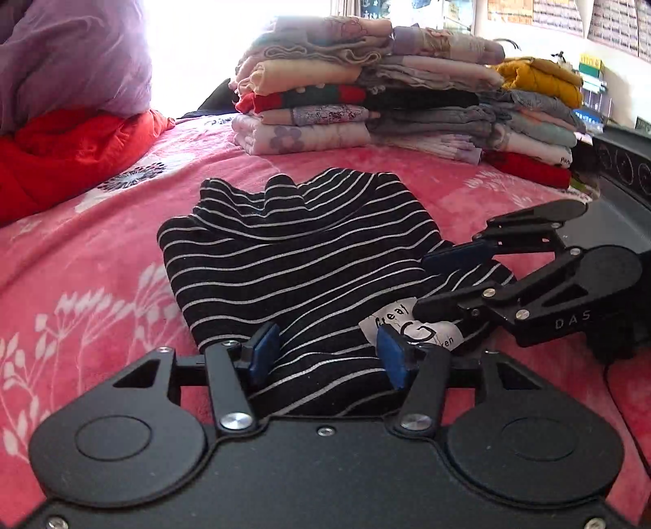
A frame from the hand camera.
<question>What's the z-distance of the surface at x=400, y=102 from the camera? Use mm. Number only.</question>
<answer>450</answer>
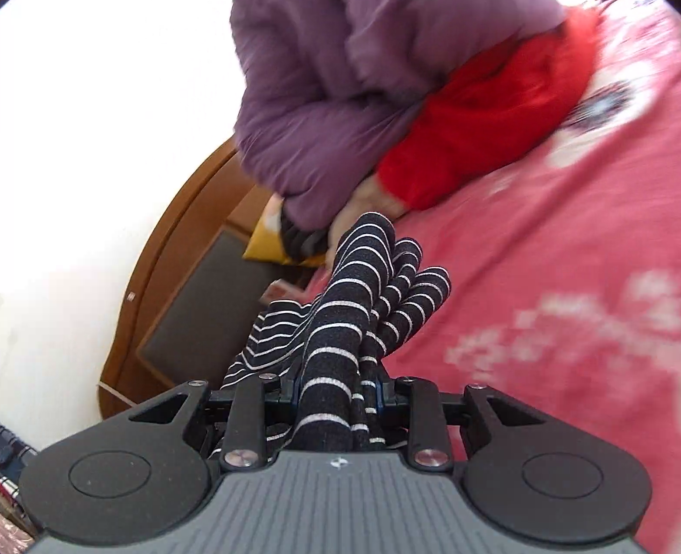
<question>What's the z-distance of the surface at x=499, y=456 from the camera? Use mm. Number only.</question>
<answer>52</answer>
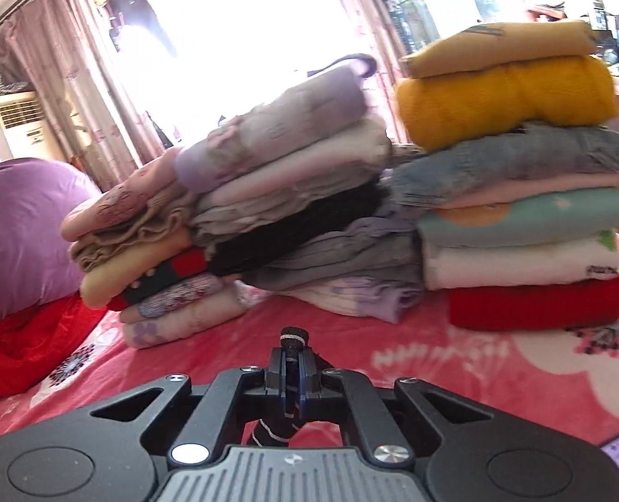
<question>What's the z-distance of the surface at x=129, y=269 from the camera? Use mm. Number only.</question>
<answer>397</answer>
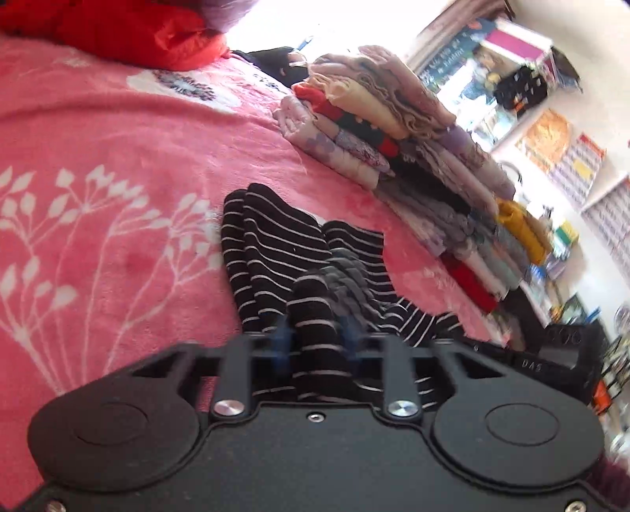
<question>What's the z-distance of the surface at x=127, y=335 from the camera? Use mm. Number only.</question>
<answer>121</answer>
